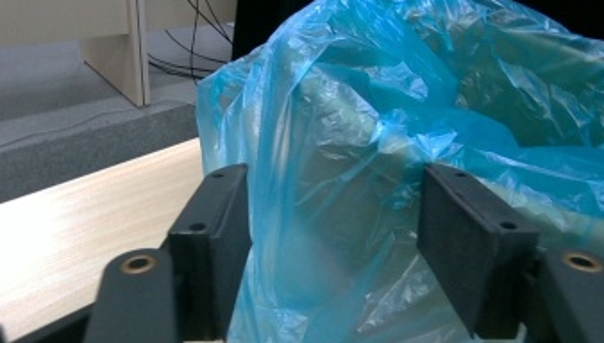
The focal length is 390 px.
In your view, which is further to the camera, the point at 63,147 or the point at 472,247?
the point at 63,147

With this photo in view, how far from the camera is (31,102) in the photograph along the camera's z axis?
5.072ft

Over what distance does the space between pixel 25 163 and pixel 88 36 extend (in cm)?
48.9

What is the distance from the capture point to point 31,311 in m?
0.255

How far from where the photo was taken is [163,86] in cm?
183.5

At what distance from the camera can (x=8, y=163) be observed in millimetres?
1251

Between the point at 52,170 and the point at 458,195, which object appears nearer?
the point at 458,195

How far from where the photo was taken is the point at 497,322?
2.95 inches

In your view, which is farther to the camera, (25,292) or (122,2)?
(122,2)

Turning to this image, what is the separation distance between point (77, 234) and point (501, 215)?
1.058ft

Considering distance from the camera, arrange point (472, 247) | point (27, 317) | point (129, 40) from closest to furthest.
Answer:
1. point (472, 247)
2. point (27, 317)
3. point (129, 40)

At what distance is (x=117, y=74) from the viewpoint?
1.686 meters

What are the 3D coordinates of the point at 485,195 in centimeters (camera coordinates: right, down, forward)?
(3.9, 0.5, 8.2)

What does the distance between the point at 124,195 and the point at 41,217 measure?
0.064 m

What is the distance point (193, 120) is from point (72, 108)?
477 mm

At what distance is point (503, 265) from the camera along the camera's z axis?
71mm

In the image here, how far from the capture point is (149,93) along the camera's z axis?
166.3cm

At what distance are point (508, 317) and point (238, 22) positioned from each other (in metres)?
1.598

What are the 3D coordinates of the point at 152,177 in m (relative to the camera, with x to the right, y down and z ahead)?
(-0.146, 0.006, 0.380)

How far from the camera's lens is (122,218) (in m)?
0.331

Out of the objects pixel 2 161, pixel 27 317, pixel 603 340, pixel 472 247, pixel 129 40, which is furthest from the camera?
pixel 129 40

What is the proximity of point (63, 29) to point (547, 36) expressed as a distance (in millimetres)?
1494

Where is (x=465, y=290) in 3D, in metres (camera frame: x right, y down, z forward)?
(0.034, 0.025, 0.080)
